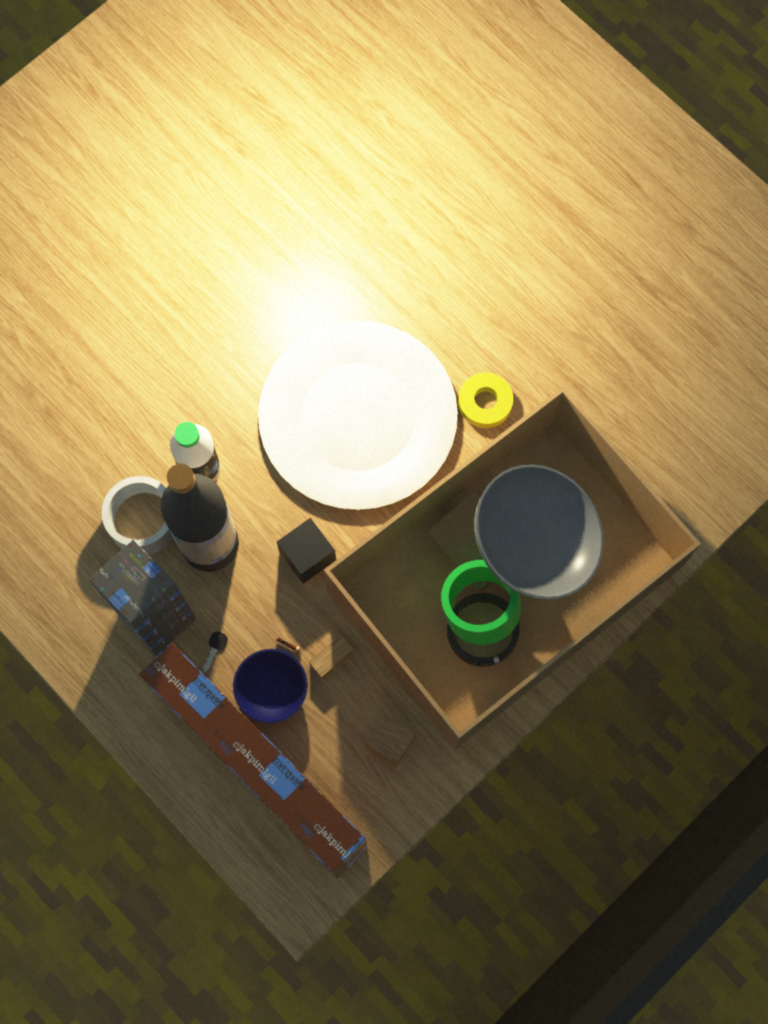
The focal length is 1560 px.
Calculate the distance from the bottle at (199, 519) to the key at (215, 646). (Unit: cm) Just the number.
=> 23
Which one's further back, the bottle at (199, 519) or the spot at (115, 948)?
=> spot at (115, 948)
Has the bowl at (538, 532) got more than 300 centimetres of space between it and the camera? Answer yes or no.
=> no
